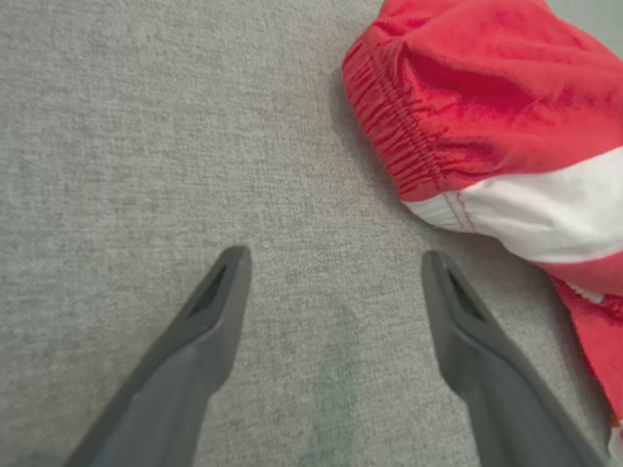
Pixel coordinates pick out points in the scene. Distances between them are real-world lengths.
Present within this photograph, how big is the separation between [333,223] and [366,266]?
0.056 feet

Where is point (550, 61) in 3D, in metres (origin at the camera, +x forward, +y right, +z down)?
(0.127, 0.072, -0.052)

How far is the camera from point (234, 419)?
100 millimetres

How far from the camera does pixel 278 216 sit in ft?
0.405

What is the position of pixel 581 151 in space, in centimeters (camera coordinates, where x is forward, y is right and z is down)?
(12.2, 7.9, -2.4)

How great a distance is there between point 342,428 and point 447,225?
7.4cm

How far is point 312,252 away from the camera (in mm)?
125

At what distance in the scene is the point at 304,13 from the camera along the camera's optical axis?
163mm

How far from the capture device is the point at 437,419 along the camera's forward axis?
0.129 meters

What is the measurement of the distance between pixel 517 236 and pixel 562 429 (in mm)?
81

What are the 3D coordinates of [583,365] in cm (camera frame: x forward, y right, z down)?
(17.5, 11.5, 5.6)

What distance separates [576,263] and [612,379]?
0.068 metres

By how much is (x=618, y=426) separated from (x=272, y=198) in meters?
0.172

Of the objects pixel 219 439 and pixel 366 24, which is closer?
pixel 219 439

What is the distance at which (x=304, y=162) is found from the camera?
135 mm

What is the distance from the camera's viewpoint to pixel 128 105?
0.367 ft

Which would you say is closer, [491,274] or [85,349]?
[85,349]

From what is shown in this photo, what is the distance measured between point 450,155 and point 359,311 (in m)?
0.054

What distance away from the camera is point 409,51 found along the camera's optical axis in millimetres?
126

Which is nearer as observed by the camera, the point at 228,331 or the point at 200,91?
the point at 228,331

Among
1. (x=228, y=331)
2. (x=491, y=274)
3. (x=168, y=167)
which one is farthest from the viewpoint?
(x=491, y=274)

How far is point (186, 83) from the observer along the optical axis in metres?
0.123

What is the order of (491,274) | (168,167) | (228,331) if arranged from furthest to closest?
(491,274) > (168,167) > (228,331)
